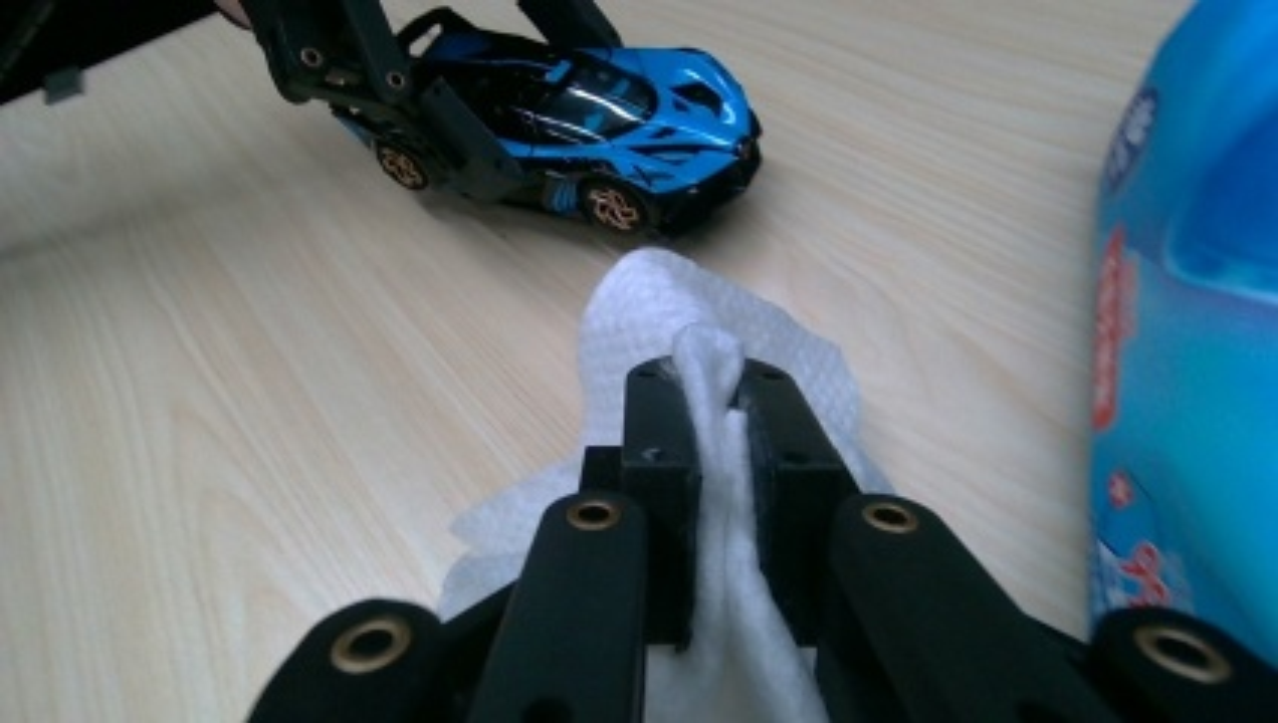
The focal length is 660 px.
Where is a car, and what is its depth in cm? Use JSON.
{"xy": [613, 131], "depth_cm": 20.4}
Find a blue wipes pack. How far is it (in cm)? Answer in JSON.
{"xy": [1186, 209], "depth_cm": 13.7}
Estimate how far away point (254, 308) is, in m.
0.245
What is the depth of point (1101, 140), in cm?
22.7
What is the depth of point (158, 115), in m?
0.366
